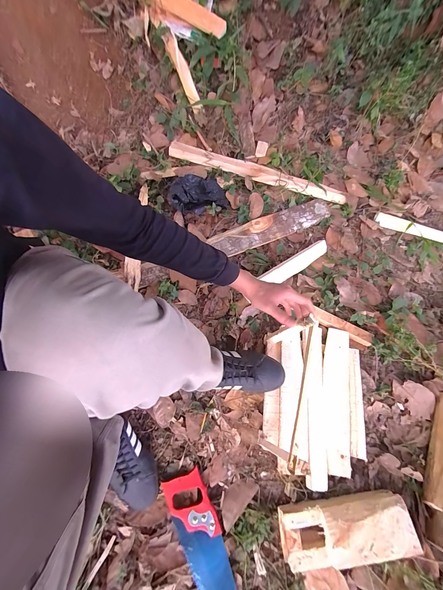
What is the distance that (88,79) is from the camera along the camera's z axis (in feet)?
2.724

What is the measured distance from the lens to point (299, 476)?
0.558 metres

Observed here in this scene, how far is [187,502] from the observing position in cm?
54.4

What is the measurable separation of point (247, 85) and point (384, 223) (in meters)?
0.685

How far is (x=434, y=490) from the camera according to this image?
530 millimetres

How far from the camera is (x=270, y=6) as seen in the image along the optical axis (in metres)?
0.870

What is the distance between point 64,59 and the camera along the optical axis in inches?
32.06

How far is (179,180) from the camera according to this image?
2.490 feet

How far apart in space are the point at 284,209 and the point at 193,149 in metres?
0.382

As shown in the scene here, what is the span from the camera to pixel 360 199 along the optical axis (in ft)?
2.796

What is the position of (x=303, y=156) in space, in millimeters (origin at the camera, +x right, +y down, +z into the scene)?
(302, -506, 875)

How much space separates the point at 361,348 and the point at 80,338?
745 mm

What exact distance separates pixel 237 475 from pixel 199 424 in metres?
0.147

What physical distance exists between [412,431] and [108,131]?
4.289 feet

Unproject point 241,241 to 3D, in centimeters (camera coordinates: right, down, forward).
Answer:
(6.7, -17.5, 78.6)

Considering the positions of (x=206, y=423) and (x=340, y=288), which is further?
(x=340, y=288)

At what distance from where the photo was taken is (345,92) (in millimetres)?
880

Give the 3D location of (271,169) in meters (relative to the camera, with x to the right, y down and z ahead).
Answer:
(0.178, -0.447, 0.854)

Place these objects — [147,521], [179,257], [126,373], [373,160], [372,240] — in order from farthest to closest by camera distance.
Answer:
[373,160] → [372,240] → [147,521] → [179,257] → [126,373]

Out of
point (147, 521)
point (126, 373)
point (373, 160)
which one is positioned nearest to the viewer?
point (126, 373)

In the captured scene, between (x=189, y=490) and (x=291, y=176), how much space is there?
0.986 m

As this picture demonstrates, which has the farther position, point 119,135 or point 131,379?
point 119,135

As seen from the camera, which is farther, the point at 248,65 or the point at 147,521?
the point at 248,65
